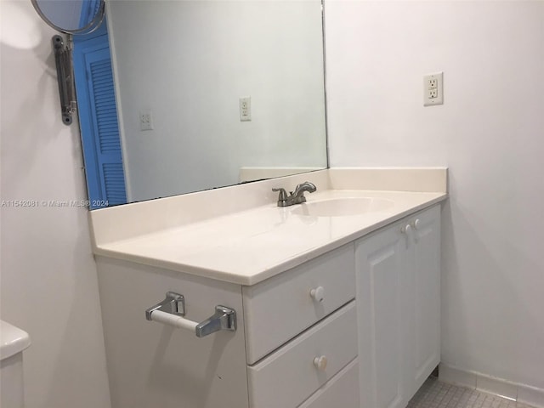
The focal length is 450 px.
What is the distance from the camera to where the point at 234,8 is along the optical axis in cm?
179

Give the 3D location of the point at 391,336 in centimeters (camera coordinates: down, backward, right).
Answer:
(41, -137, 37)

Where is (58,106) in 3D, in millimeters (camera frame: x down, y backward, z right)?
(-225, -1031, -495)

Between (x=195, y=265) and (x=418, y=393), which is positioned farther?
(x=418, y=393)

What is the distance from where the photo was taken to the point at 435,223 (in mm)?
1677

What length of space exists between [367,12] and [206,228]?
3.72ft

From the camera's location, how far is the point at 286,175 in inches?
73.1

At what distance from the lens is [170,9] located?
1546 mm

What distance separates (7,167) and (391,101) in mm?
1377

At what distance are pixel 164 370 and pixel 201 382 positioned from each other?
5.0 inches

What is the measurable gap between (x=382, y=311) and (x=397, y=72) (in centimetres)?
96

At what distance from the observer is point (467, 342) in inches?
68.7

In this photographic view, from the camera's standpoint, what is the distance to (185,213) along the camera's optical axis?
53.1 inches

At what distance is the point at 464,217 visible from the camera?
169 cm

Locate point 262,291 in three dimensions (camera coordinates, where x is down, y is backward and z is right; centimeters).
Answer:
(17, -85, -2)

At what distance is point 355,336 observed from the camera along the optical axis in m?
1.17

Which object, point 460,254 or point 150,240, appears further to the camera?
point 460,254

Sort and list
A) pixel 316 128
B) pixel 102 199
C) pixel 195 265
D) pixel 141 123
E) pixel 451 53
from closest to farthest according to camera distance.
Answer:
pixel 195 265 < pixel 102 199 < pixel 141 123 < pixel 451 53 < pixel 316 128

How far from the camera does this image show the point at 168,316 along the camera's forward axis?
891mm

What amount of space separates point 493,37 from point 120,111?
1.27 metres

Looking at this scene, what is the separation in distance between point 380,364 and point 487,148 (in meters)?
0.86

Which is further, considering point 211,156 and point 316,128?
point 316,128

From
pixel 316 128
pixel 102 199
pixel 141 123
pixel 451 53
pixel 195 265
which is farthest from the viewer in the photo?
pixel 316 128
